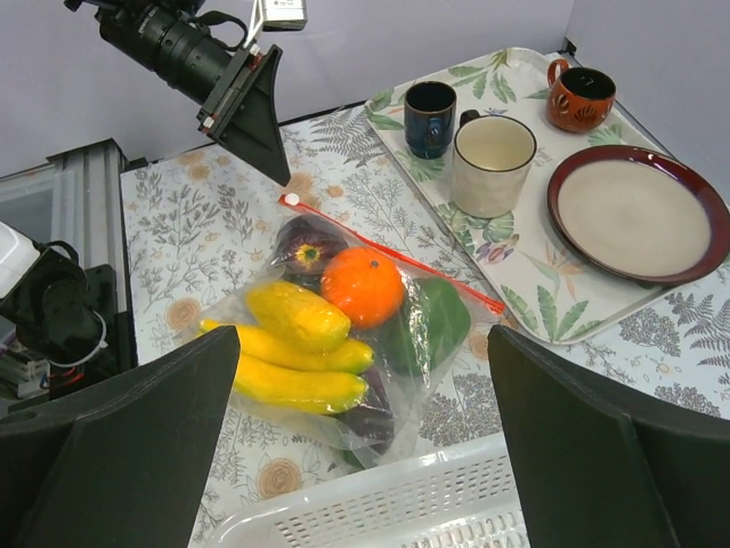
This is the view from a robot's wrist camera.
(1) How far is the food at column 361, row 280 from the fingertips along the camera's axes (x right, y down, z forward)? Express x, y, z in mm as the signed offset from the fingertips to it.
Solution: (-2, -18, 237)
